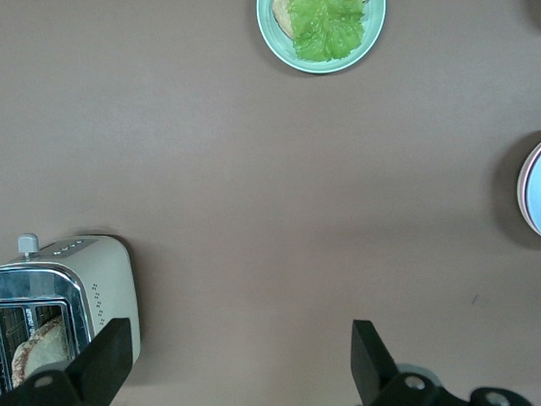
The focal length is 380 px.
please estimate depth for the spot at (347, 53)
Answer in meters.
0.591 meters
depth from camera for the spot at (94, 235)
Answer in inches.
25.5 inches
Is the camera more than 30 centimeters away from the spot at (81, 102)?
Yes
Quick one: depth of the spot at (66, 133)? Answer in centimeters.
62.2 centimeters
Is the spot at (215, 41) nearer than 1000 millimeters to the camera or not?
Yes
